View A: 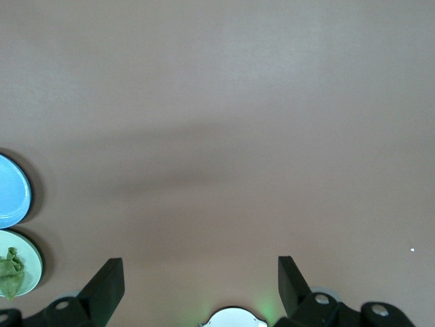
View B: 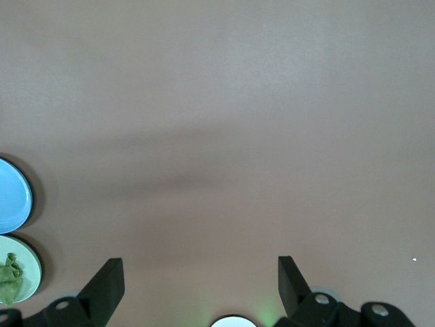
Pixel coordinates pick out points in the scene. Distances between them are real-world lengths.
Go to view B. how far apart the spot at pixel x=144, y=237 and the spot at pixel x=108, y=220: The real-world distance between the spot at pixel x=144, y=237 and the spot at pixel x=108, y=220 is approximately 9.7 cm.
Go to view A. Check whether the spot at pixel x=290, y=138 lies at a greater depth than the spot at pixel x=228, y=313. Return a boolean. False
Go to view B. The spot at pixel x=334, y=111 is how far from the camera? The distance between the lens and the spot at pixel x=334, y=111 is 56.6 cm.
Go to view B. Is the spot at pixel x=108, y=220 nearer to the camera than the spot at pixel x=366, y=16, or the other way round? Looking at the spot at pixel x=366, y=16 and the spot at pixel x=108, y=220, what sits nearer the lens is the spot at pixel x=366, y=16.
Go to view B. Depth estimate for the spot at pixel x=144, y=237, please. The spot at pixel x=144, y=237 has a depth from the camera of 65.2 cm.
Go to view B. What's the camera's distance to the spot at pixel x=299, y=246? The z-distance from the camera to the spot at pixel x=299, y=246 is 64.7 cm.
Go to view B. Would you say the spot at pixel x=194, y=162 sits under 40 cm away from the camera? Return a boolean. False
